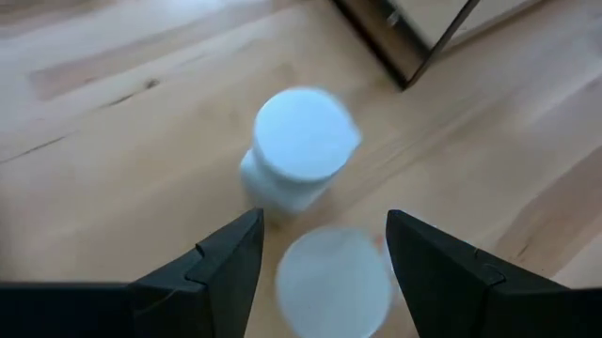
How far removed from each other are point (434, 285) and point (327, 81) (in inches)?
6.80

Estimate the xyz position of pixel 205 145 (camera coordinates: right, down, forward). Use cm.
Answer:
(-6.0, -1.6, 18.8)

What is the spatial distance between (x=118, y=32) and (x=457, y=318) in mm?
241

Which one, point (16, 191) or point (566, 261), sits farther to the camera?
point (566, 261)

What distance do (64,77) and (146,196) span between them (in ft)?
0.30

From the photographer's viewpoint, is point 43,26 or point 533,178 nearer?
point 43,26

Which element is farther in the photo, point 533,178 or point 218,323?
point 533,178

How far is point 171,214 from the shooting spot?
0.17 m

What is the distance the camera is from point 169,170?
7.03 inches

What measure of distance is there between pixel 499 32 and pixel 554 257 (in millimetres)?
198

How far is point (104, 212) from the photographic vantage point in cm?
16.4

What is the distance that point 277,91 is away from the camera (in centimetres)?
20.9

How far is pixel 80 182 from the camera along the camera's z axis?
0.17m

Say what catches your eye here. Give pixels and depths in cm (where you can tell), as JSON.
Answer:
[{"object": "white cap", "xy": [335, 276]}, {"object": "white bottle", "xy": [301, 154], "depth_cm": 11.6}]

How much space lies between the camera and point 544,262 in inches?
8.00

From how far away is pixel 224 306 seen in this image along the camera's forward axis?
0.217 ft

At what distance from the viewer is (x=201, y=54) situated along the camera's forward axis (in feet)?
0.68

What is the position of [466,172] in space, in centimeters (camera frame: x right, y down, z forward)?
(11.7, 0.1, 21.7)
